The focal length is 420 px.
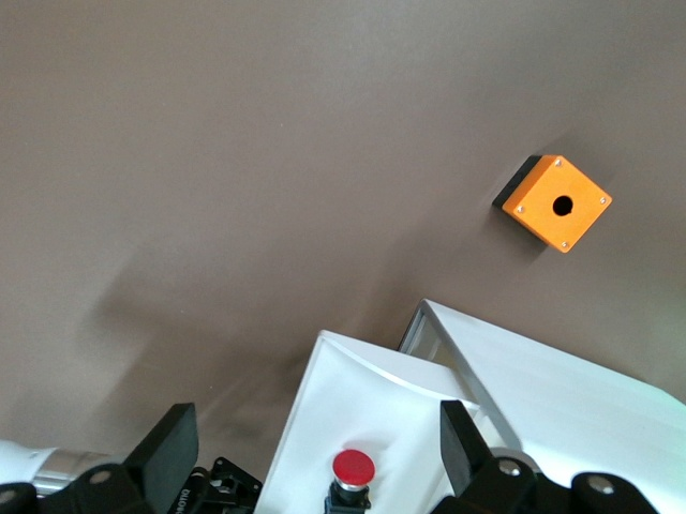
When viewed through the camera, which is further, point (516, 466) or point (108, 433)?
point (108, 433)

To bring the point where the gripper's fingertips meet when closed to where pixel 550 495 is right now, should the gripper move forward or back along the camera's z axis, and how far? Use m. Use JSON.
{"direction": "back", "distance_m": 0.063}

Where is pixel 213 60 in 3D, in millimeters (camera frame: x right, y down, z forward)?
(-141, -212, 440)

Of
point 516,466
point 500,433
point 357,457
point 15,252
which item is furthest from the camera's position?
point 15,252

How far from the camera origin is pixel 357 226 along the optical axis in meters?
0.489

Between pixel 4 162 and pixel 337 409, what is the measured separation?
459 millimetres

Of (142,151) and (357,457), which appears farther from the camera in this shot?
(142,151)

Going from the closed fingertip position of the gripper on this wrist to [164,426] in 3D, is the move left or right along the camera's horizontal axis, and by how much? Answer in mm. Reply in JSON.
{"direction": "left", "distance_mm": 46}

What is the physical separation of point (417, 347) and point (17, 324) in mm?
494

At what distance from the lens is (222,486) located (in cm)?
41.0

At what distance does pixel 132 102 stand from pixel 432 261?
38.4 centimetres

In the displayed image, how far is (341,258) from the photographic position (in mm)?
499

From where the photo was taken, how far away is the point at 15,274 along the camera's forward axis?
1.629 ft

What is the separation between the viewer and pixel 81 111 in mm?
450

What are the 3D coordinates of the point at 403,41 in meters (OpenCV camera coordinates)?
(0.062, -0.231, 0.438)

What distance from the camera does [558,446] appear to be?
0.257 meters

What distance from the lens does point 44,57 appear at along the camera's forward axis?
436 mm

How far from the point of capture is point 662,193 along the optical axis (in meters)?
0.485

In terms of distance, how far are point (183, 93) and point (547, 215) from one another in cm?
40.8

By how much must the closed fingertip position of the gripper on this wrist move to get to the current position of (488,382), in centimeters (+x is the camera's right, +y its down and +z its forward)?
(12.0, 3.5, 15.1)

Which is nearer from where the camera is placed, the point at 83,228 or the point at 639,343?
the point at 83,228

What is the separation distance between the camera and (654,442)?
0.332m

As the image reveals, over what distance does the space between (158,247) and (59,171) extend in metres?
0.136

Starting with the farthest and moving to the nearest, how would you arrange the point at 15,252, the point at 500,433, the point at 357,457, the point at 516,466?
the point at 15,252
the point at 357,457
the point at 500,433
the point at 516,466

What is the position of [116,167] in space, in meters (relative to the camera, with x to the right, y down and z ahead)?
(-0.260, -0.103, 0.467)

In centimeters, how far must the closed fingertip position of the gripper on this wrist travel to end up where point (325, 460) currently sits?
22.7

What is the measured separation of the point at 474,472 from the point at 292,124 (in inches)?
16.33
